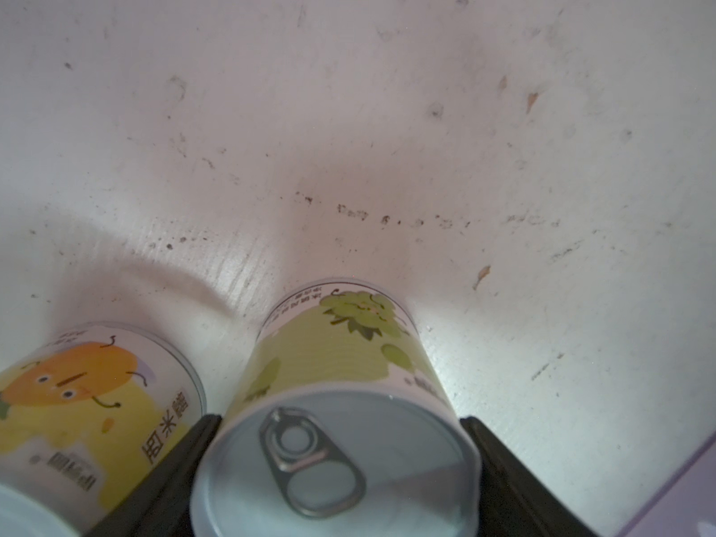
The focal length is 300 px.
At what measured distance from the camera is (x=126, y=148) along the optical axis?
0.102 metres

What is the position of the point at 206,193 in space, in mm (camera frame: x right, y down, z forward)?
(-57, -26, 109)

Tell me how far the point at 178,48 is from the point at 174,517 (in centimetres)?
12.6

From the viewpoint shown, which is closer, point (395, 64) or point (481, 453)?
point (481, 453)

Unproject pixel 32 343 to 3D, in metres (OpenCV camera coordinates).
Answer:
(-0.139, 0.030, 0.120)

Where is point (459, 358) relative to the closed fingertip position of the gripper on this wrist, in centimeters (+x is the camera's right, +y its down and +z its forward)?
(5.1, -1.1, 4.4)

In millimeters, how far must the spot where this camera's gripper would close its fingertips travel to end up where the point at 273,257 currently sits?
64

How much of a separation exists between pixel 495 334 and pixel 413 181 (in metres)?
0.074

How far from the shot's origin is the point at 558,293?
13.5cm

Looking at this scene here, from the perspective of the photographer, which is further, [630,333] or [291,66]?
[630,333]

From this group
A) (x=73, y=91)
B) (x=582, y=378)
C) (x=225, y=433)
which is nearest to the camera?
(x=225, y=433)

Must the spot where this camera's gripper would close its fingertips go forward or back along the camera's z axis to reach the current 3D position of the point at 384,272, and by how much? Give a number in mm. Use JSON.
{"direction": "forward", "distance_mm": 29}

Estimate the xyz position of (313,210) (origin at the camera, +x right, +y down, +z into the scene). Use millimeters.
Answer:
(-17, -21, 114)

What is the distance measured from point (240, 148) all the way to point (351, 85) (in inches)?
1.74

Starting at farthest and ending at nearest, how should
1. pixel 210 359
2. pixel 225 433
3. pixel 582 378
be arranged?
pixel 582 378 > pixel 210 359 > pixel 225 433

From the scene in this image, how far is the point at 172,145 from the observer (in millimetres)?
103

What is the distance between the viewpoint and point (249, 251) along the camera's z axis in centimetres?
11.7

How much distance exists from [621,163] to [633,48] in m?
0.036

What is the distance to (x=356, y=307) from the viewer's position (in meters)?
0.108

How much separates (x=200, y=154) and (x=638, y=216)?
172 millimetres

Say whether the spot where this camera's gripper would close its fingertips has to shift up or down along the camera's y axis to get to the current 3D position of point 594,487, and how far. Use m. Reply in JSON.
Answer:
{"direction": "down", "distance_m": 0.062}

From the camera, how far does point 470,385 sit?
0.476 ft

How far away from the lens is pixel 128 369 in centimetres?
10.5

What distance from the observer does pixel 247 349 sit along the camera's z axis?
0.129 m

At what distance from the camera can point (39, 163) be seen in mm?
100

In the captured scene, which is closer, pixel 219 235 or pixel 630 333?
pixel 219 235

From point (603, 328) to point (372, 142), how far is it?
0.129 meters
